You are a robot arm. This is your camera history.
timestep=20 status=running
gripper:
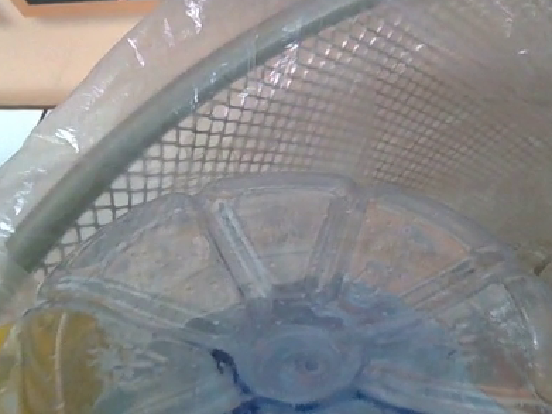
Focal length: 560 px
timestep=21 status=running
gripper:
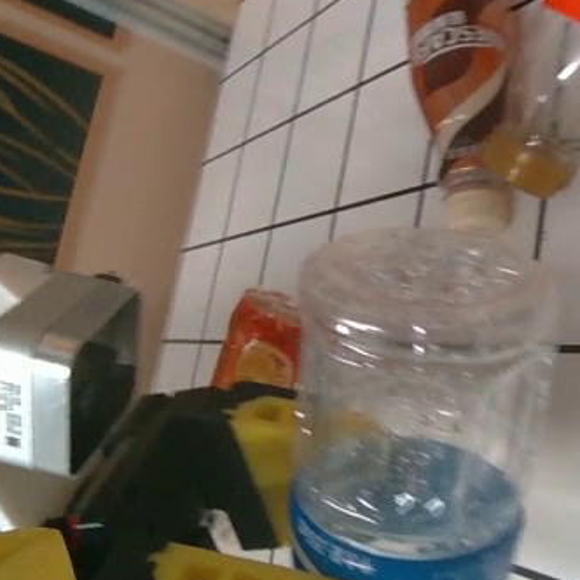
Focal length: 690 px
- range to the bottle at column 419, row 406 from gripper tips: 2.9 inches
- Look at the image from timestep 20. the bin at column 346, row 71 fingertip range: 2.2 inches
